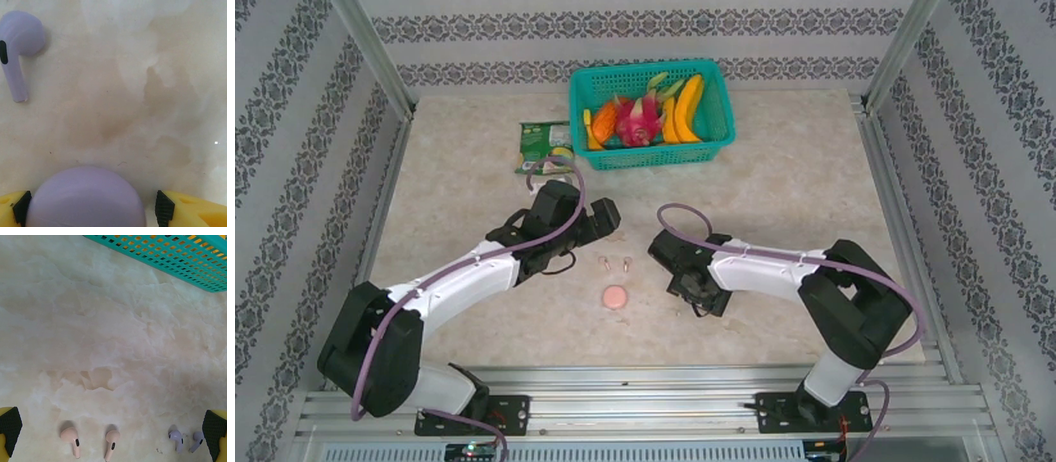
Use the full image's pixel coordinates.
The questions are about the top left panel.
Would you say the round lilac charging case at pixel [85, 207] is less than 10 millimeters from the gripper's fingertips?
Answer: No.
